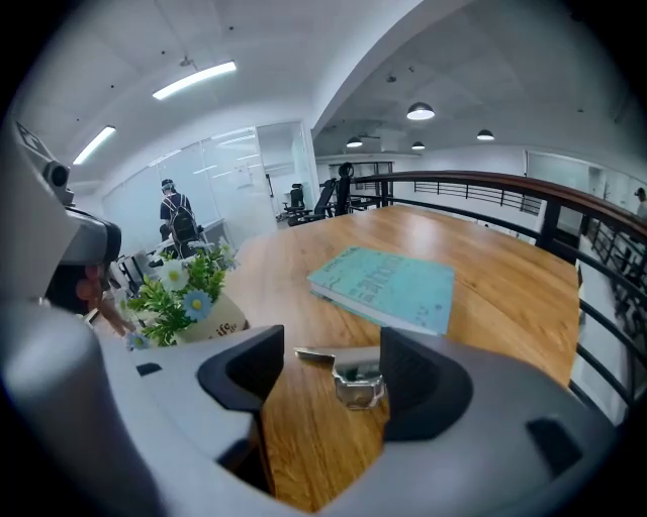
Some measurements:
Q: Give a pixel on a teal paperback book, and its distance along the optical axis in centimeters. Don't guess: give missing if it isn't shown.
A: [384, 288], 24 centimetres
